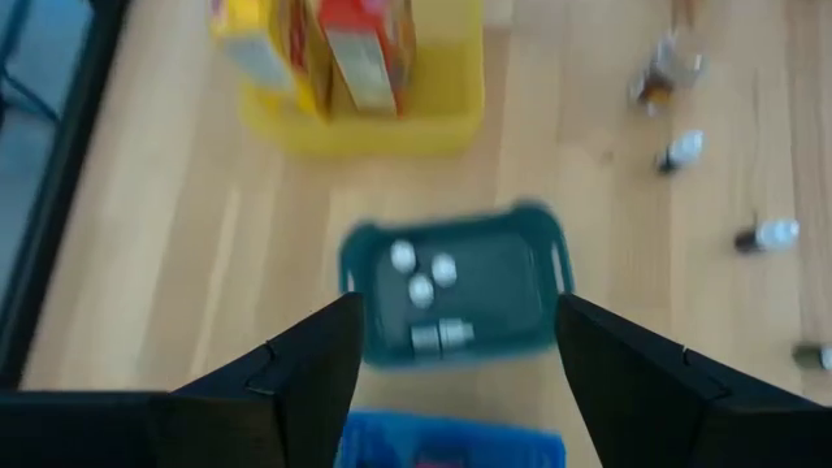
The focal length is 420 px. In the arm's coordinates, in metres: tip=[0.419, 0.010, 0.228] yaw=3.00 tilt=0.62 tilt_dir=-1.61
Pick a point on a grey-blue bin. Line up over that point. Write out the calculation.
Grey-blue bin: pixel (447, 302)
Going straight down, the gripper lands at: (455, 338)
Offset right in the picture ≈ -0.005 m
Offset up in the picture ≈ 0.029 m
Picture right, in the arm's axes = (cos(yaw), sin(yaw)) = (cos(3.00), sin(3.00)) = (-0.990, 0.141)
Picture up, in the arm's axes = (-sin(yaw), cos(yaw)) = (-0.141, -0.990)
Move = offset right × picture right + offset up × picture up = -0.005 × (-0.990, 0.141) + 0.029 × (-0.141, -0.990) = (0.001, -0.029) m
Goal = tip + move = (0.419, 0.010) + (0.001, -0.029) = (0.420, -0.019) m
Length of the move = √(0.001² + (-0.029)²) = 0.029 m
Already lined up (within 0.02 m)? 0.029 ≥ 0.02, so no
